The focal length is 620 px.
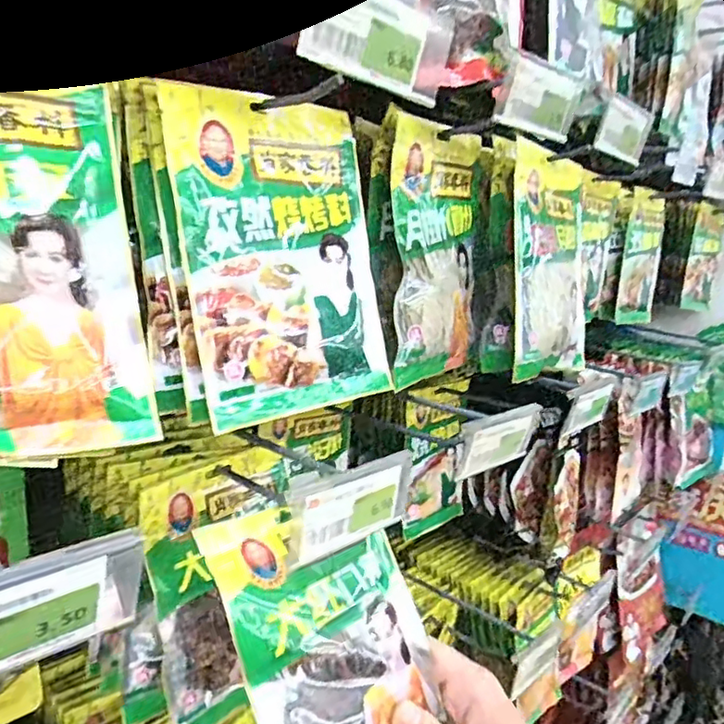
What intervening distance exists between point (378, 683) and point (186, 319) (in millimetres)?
239

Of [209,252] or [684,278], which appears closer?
[209,252]

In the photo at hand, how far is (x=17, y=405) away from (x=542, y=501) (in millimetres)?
635

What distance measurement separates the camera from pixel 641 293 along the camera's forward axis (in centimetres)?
85.4

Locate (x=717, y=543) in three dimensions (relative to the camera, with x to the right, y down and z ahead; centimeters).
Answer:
(67.3, 34.4, 116.3)

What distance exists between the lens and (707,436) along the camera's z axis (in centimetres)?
108.8

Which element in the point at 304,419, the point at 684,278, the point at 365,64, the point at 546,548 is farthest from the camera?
the point at 684,278

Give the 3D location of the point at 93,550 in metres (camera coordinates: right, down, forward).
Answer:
(-0.108, 0.076, 0.247)

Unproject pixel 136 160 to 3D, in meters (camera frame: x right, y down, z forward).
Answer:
(-0.129, -0.116, 0.353)

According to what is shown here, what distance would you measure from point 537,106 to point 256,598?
1.220ft

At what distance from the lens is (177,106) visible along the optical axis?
1.121 ft

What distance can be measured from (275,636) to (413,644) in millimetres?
108

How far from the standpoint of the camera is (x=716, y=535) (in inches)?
45.83

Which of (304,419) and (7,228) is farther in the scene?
(304,419)

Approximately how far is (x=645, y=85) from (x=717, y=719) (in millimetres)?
1146

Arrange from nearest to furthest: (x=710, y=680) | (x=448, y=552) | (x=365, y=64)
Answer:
1. (x=365, y=64)
2. (x=448, y=552)
3. (x=710, y=680)

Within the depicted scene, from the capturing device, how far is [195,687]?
0.439 meters

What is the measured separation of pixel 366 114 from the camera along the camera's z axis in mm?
450

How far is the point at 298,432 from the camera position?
62.9 cm

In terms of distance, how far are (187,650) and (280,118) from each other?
14.52 inches

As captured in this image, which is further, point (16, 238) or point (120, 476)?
point (120, 476)

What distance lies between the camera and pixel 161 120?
0.337 meters

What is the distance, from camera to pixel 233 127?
0.363m
